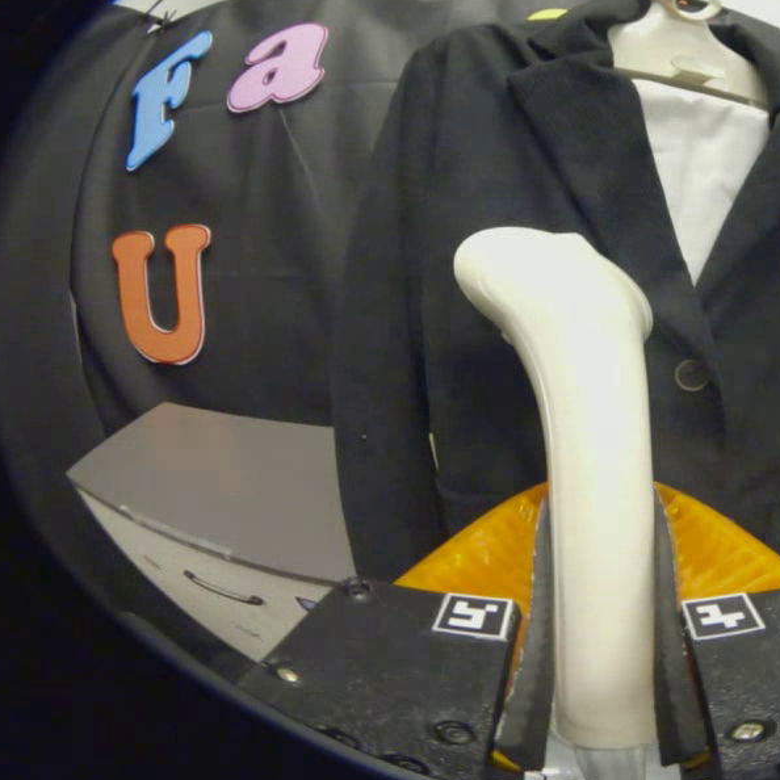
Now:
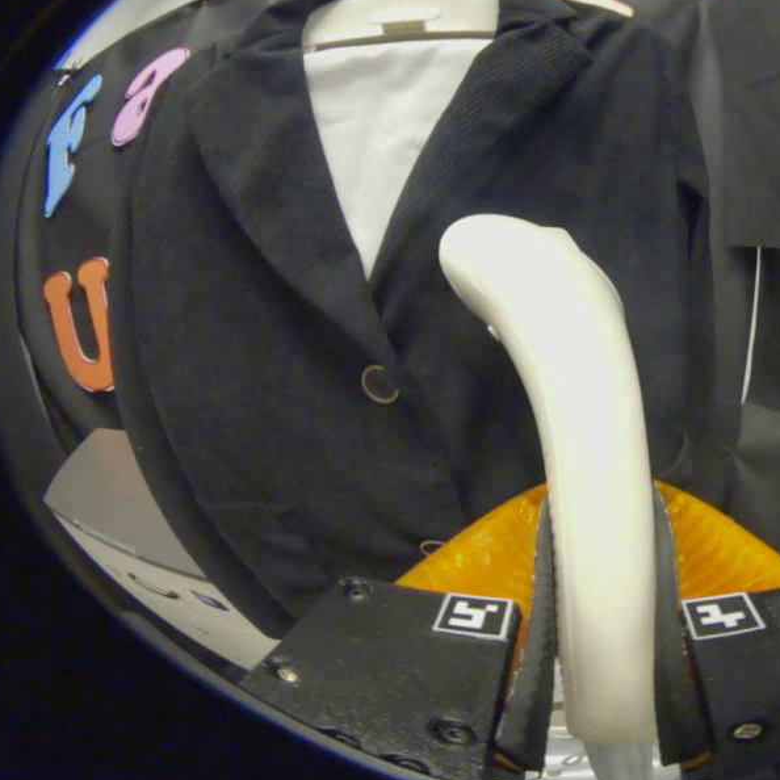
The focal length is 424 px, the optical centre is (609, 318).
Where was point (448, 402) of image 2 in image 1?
[735, 395]
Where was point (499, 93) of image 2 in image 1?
out of view
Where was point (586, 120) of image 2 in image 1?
out of view
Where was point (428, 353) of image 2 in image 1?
[731, 355]
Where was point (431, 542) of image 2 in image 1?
hidden
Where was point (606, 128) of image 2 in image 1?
out of view
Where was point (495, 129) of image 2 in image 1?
out of view
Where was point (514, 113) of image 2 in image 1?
out of view
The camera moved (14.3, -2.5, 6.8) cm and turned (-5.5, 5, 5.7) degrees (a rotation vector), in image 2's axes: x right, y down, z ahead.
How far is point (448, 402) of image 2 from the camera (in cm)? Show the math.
Match in image 1: (735, 395)
Lens distortion: too large to triangulate
Depth by eye: about 20.0 cm
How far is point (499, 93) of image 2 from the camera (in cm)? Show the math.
Match in image 1: out of view, so can't triangulate
Depth by eye: about 17.5 cm
